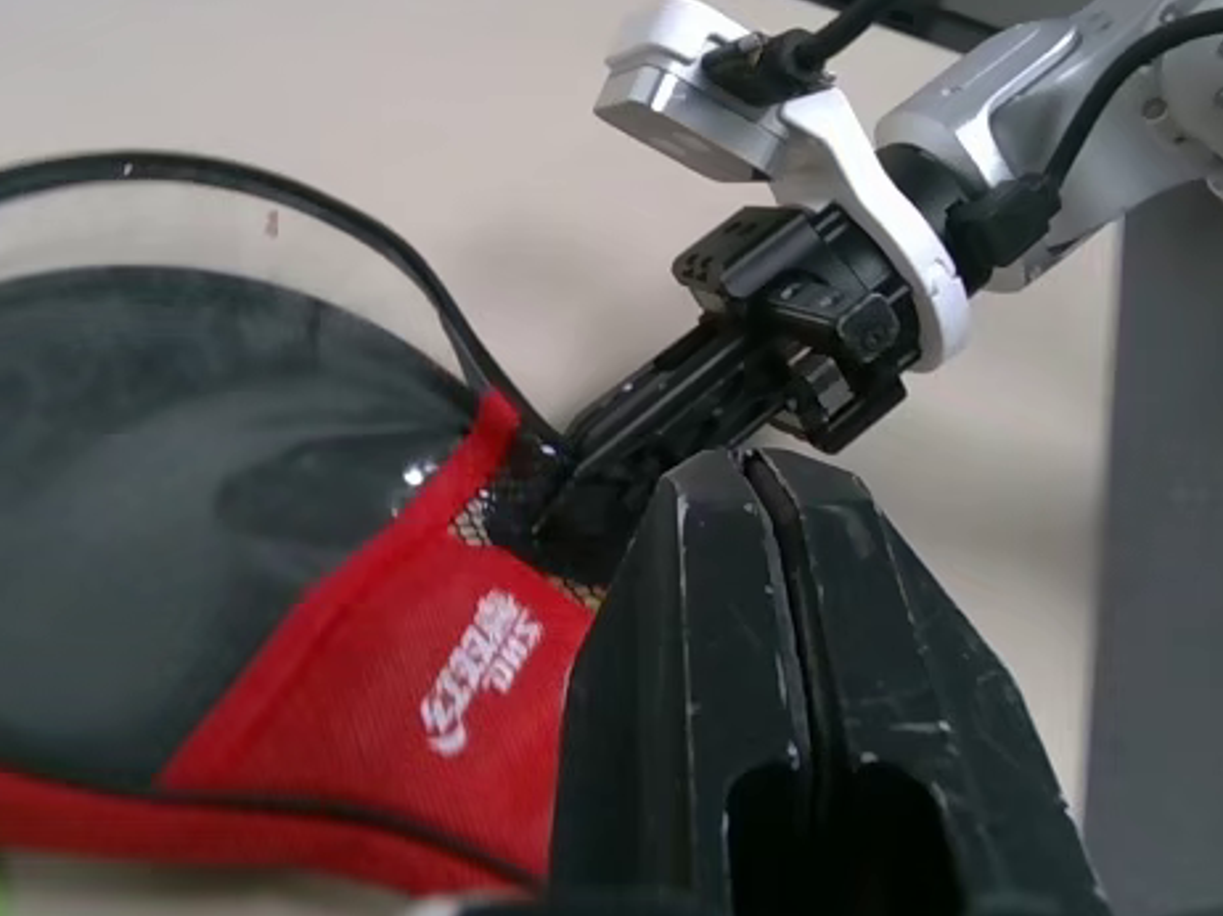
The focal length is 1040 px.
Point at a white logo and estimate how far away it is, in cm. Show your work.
Pixel: (485, 663)
Edges: (449, 659), (506, 692)
Apparent span = sqrt((506 - 449)^2 + (692 - 659)^2) = 66 px
Actual span: about 1.4 cm
Distance = focal length * actual span / apparent span = 1040 * 1.4 / 66 = 22.1 cm
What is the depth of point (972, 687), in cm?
6.6
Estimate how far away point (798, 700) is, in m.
0.06
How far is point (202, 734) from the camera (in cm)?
20.1
